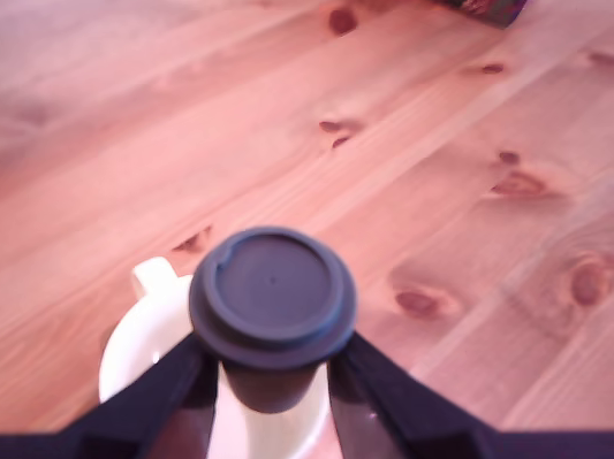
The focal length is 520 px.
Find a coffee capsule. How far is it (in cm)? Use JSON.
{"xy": [272, 297], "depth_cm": 10.8}
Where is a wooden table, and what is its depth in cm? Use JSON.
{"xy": [429, 108], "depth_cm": 40.5}
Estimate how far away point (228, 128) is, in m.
0.377
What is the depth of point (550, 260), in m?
0.323
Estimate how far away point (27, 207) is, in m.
0.322
